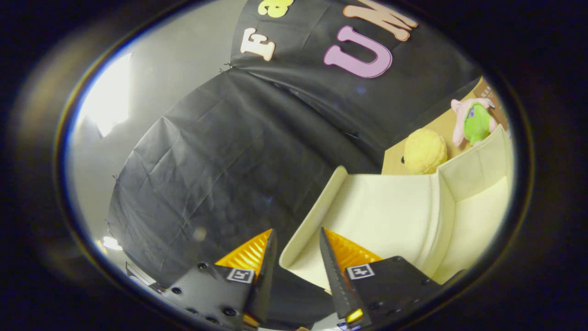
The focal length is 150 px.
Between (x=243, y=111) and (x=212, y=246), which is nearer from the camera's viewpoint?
(x=212, y=246)

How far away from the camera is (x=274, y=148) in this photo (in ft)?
2.27

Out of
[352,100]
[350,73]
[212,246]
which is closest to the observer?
[212,246]

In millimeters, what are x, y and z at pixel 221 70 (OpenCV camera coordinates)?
(-629, -952, 836)

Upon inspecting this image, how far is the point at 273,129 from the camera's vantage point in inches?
28.54

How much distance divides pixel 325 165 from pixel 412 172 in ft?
1.35

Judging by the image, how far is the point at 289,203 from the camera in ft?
2.02

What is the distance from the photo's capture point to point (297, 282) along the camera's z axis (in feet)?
1.62

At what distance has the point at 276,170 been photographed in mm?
658

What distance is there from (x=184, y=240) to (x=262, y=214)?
0.40 meters

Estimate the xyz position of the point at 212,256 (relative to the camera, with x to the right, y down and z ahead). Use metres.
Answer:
(-0.358, 0.408, 0.458)

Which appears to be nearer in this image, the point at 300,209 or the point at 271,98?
the point at 300,209

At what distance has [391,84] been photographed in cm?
51.1

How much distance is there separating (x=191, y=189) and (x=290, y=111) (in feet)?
2.29

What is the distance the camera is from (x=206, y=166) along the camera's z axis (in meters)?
0.60

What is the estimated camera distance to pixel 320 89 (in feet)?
2.52

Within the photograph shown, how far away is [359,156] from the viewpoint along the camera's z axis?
799mm

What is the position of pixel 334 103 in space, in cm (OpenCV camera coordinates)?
(21.7, -46.5, 80.2)

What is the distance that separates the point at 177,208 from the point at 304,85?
3.383ft

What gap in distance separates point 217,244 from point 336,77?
1.08 metres

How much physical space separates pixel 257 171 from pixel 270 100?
0.52 meters

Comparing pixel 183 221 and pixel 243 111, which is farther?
pixel 243 111

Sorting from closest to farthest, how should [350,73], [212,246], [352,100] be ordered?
[212,246] → [350,73] → [352,100]
